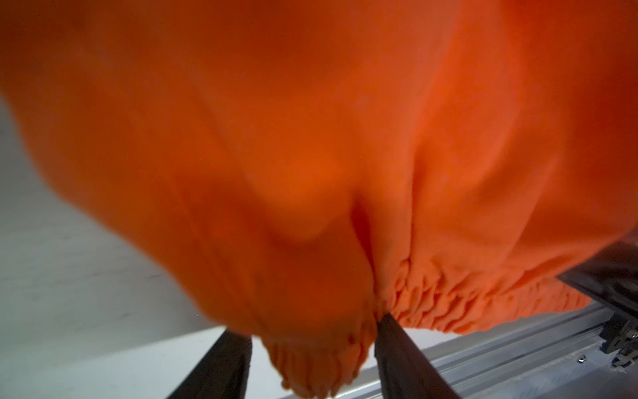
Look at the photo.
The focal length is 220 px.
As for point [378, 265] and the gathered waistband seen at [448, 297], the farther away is the gathered waistband seen at [448, 297].
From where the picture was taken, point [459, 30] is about 2.4 inches away.
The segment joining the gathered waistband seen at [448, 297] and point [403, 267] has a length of 1.3 inches.
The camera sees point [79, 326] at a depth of 3.3 inches.
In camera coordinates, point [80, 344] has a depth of 3.4 inches.
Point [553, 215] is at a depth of 3.6 inches.
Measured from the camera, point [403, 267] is 3.7 inches away.
